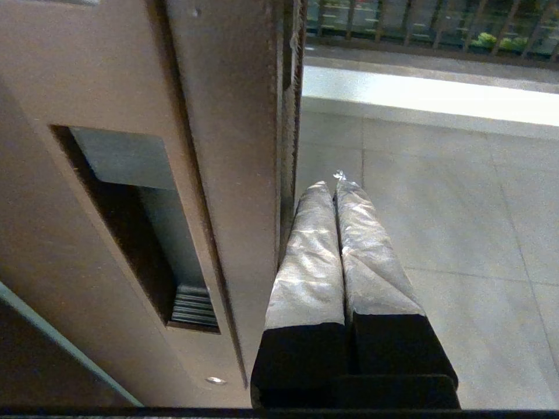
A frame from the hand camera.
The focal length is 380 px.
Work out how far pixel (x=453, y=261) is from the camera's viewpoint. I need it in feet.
4.2 ft
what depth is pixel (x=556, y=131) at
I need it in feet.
5.5 ft
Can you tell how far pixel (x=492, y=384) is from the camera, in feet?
3.4 ft
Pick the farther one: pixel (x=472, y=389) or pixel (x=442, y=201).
Pixel (x=442, y=201)
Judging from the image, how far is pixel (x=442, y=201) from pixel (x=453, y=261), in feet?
0.9 ft
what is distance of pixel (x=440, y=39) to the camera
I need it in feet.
5.2 ft
